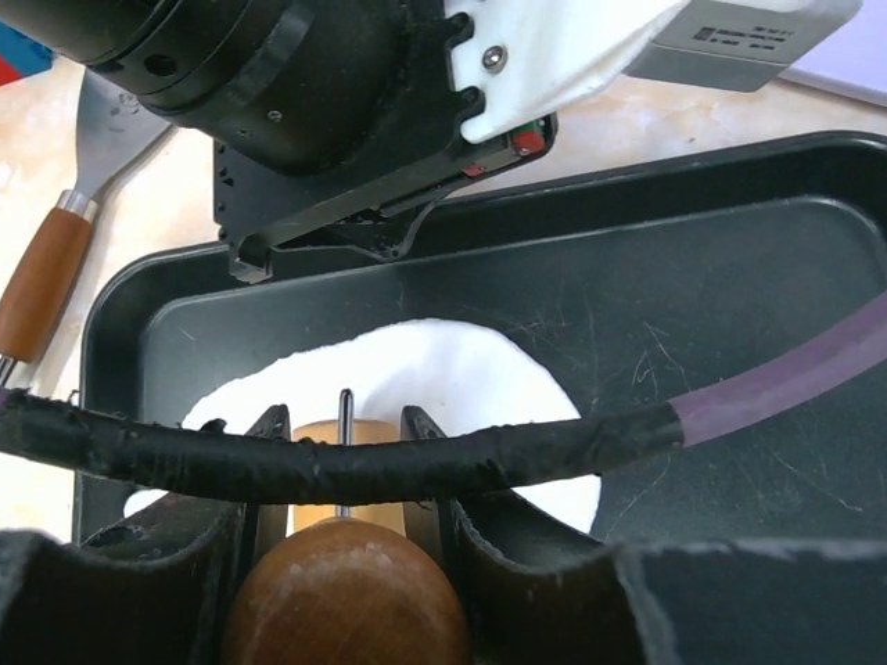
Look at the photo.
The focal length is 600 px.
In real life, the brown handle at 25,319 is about 7.5 centimetres long.
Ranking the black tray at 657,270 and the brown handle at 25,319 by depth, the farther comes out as the brown handle.
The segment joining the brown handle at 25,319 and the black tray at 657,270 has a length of 28.6 centimetres.
